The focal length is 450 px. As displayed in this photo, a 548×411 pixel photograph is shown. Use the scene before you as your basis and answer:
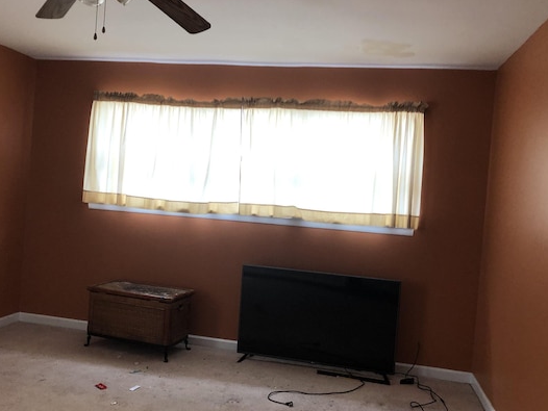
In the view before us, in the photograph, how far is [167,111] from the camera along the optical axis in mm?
4039

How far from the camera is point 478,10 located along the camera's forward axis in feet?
8.64

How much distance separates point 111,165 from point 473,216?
10.3 ft

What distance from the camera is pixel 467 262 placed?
3679 mm

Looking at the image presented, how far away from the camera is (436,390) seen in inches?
135

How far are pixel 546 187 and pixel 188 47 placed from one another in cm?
274

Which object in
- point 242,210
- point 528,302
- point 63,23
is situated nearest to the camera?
point 528,302

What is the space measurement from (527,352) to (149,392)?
7.68 feet

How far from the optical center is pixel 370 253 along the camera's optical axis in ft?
12.5

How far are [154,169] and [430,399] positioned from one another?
2886mm

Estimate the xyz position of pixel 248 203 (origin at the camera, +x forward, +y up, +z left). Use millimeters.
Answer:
(3900, 18, 221)

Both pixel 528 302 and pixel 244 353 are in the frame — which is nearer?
pixel 528 302

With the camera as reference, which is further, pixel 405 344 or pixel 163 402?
pixel 405 344

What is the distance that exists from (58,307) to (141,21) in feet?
9.13

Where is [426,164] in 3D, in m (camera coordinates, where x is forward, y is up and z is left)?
(3.74, 0.33, -1.24)

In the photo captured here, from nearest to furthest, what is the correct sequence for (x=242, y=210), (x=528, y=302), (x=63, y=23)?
(x=528, y=302) < (x=63, y=23) < (x=242, y=210)

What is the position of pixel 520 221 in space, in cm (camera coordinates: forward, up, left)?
(281, -10, -150)

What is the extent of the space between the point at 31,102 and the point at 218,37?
2160 millimetres

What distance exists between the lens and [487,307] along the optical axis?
3.36m

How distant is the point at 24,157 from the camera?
4307 millimetres

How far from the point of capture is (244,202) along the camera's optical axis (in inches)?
154

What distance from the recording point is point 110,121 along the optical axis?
4.12 meters
